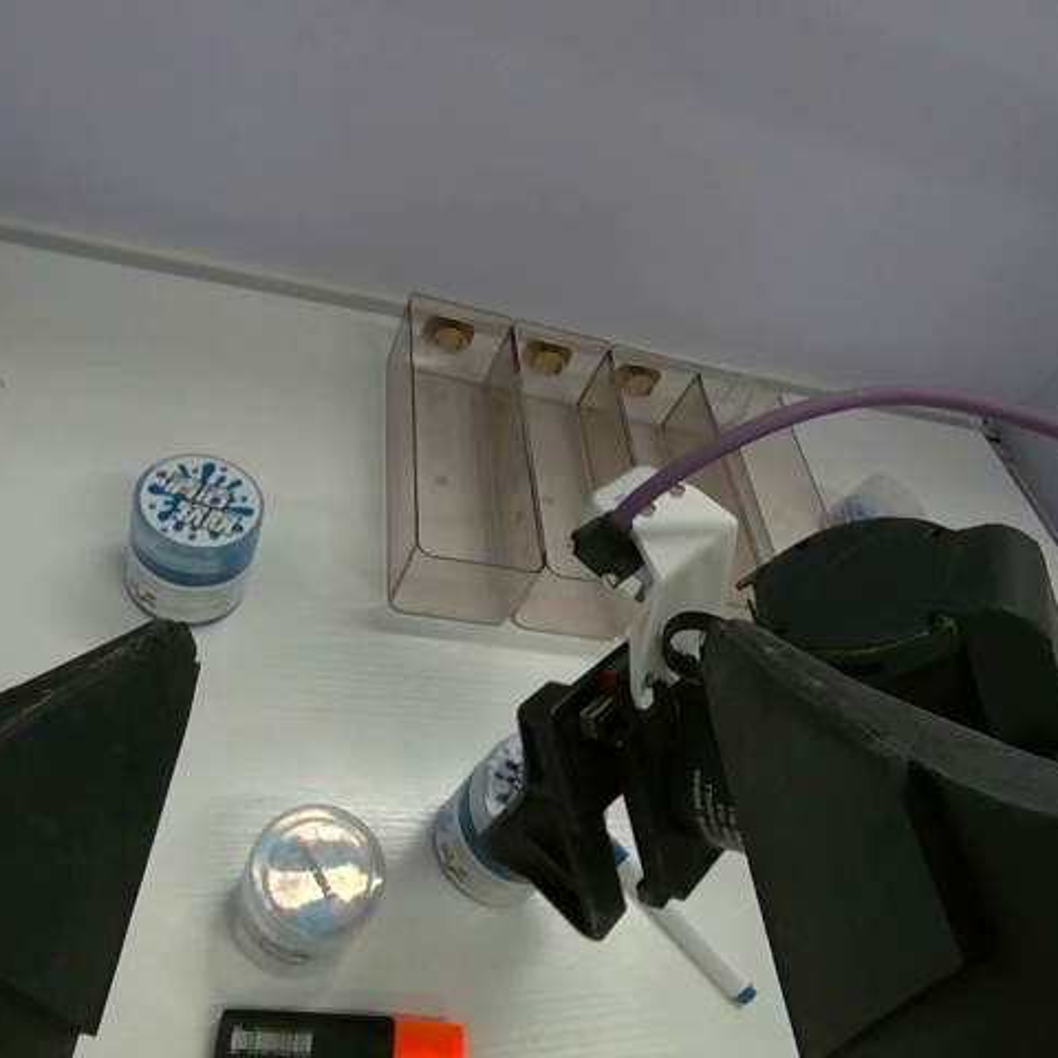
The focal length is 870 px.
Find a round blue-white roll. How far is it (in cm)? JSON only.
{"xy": [197, 505], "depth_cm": 42.7}
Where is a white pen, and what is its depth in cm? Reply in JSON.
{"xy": [682, 931], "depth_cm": 45.2}
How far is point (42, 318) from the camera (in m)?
0.56
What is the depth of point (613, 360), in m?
0.67
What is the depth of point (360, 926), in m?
0.36
